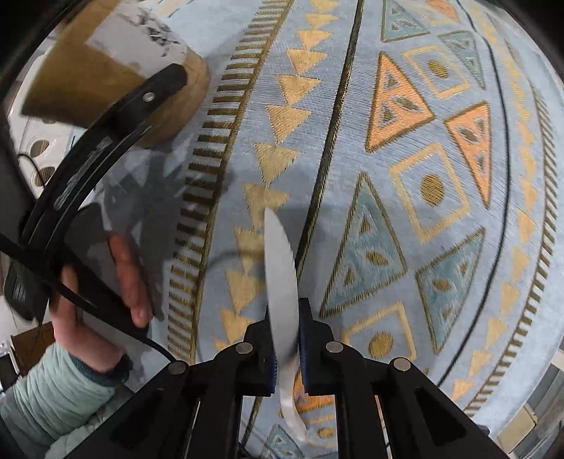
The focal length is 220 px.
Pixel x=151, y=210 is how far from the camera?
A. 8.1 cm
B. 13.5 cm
B

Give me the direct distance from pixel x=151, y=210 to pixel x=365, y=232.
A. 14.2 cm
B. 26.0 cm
A

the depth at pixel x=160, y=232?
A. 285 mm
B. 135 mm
B

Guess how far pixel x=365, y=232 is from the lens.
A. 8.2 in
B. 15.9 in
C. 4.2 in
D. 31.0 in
C

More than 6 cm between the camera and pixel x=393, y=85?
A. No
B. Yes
B

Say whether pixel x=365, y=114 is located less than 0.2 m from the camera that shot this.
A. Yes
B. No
A

